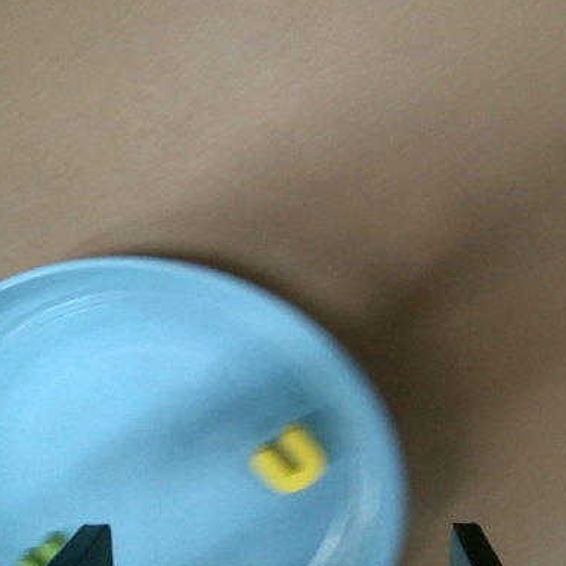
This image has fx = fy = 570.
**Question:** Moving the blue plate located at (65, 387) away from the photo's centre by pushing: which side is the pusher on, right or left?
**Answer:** right

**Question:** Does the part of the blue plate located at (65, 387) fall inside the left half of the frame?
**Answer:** yes

